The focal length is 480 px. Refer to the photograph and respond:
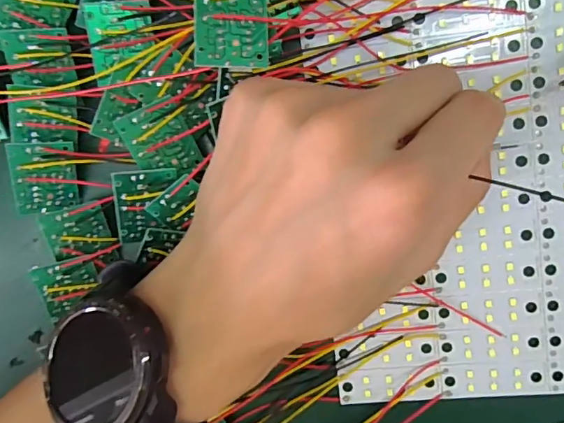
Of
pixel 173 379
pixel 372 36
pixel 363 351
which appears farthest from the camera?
pixel 363 351

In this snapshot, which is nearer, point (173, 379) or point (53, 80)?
point (173, 379)

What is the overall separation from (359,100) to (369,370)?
0.462 feet

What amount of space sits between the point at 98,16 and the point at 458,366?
21.7 centimetres

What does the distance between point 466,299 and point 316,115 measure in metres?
0.13

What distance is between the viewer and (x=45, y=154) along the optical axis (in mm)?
208

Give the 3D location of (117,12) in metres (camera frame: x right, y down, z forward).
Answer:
(-0.068, -0.083, 0.196)

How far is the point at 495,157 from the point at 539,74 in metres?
0.04

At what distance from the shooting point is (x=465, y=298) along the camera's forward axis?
8.51 inches

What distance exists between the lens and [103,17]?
7.65 inches

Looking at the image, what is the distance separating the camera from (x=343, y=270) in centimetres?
14.0

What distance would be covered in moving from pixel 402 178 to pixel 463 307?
4.55 inches

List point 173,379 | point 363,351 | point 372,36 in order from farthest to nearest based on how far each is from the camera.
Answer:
point 363,351
point 372,36
point 173,379

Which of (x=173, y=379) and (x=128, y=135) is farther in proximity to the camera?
(x=128, y=135)

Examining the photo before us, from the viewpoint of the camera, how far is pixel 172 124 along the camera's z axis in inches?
7.98

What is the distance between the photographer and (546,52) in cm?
19.4

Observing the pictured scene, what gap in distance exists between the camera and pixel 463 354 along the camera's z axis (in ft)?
0.73

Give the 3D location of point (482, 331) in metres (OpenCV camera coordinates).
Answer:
(0.088, 0.053, 0.218)

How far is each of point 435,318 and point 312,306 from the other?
9.2cm

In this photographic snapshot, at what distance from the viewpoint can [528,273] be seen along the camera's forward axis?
8.32 inches

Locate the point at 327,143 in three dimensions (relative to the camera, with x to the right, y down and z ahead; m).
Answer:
(0.012, -0.019, 0.131)

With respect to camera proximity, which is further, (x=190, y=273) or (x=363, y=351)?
(x=363, y=351)

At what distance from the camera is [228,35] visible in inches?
6.69
